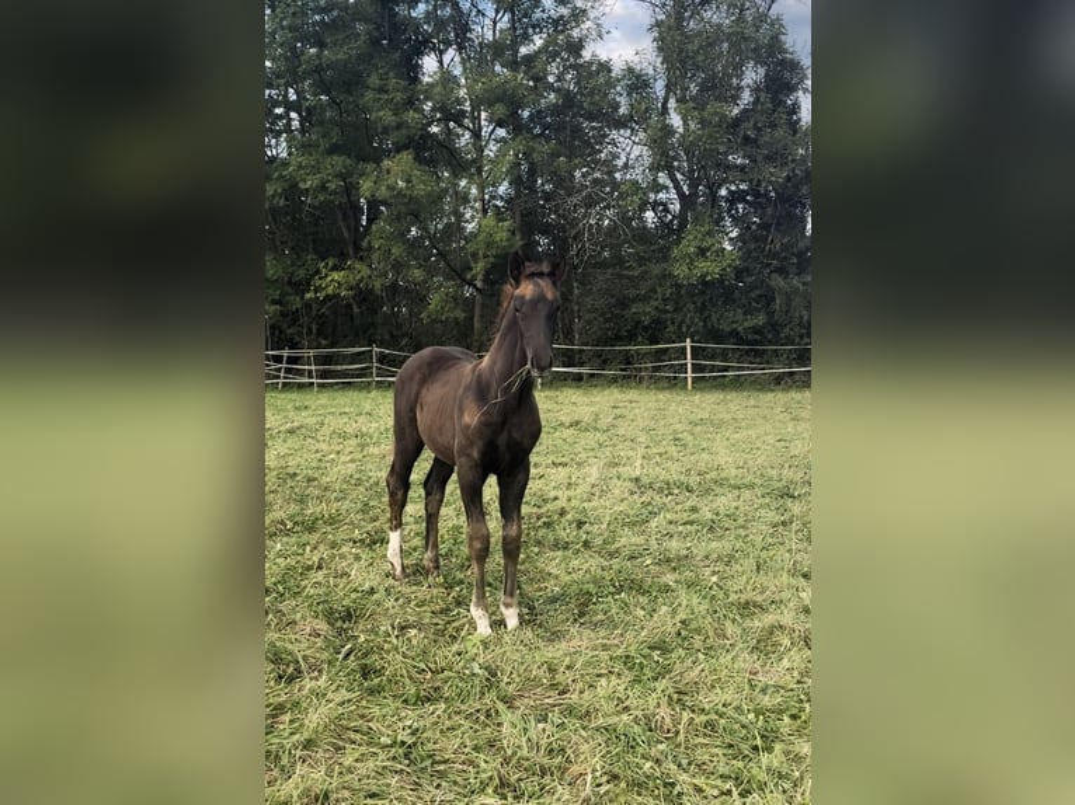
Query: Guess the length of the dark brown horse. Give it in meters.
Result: 1.45 m
